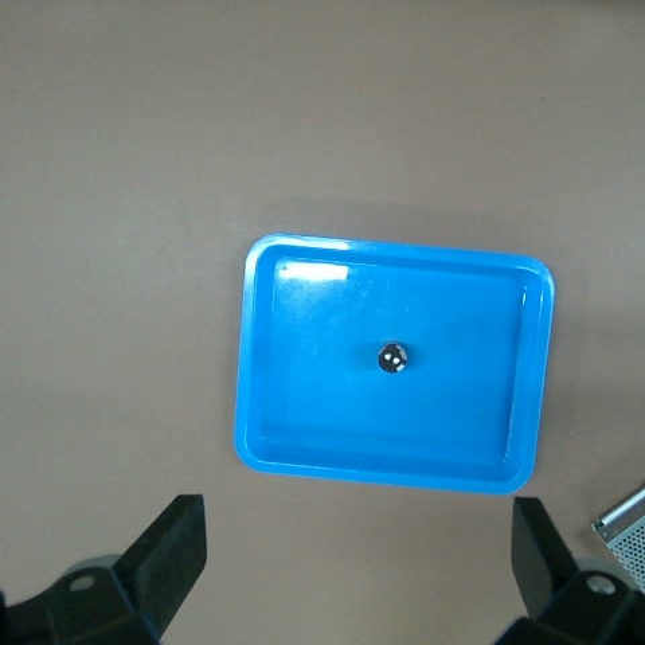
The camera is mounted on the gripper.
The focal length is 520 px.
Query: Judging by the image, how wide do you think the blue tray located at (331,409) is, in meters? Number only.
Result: 0.331
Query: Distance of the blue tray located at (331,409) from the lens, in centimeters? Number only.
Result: 59.9
